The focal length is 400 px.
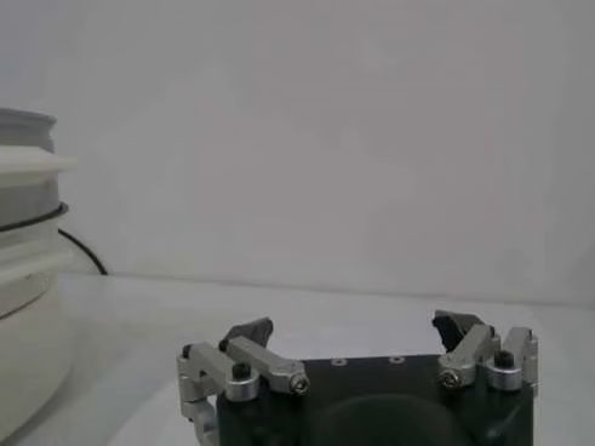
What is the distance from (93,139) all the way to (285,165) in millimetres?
290

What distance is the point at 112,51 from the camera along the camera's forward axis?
1.884ft

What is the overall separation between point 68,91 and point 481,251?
62.2cm

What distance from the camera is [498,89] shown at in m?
0.461

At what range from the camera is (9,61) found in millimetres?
619

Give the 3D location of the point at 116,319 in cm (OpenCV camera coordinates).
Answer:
(-21.3, 11.4, 49.0)

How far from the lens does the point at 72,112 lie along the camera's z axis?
609 millimetres

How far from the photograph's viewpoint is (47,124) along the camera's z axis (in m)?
0.313

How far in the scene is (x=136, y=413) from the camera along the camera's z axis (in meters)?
0.313

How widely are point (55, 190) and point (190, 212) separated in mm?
280

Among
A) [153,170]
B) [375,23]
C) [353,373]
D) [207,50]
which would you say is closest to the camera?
[353,373]

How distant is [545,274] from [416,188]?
0.674ft

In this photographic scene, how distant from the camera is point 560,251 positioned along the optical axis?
1.585 feet

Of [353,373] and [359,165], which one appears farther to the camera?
[359,165]

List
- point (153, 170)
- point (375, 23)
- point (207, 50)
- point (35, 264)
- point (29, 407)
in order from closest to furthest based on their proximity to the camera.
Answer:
point (35, 264) → point (29, 407) → point (375, 23) → point (207, 50) → point (153, 170)

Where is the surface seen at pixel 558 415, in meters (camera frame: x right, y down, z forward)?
(0.203, 0.150, 0.289)

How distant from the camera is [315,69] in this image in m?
0.511

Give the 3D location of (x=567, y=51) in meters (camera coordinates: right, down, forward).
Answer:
(0.312, -0.198, 0.435)

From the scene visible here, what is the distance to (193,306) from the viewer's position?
52.7 cm

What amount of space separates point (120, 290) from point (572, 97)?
640 millimetres

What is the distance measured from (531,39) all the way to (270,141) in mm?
340

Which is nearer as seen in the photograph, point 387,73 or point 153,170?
point 387,73

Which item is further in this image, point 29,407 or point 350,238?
point 350,238
